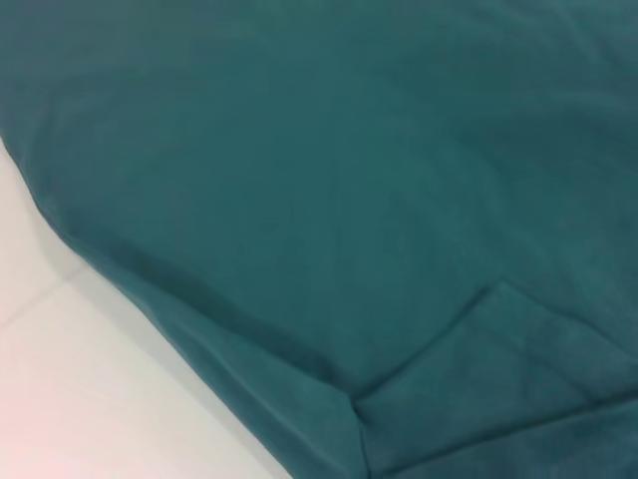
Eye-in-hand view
nearest pick (point column 368, row 134, point column 493, row 362): point column 493, row 362
point column 17, row 265 depth estimate: 31 centimeters
range to point column 286, row 108: 32 centimeters
point column 396, row 171 camera depth: 28 centimeters
point column 186, row 146 camera depth: 32 centimeters
point column 396, row 171 to point column 368, row 134 dist: 3 centimeters
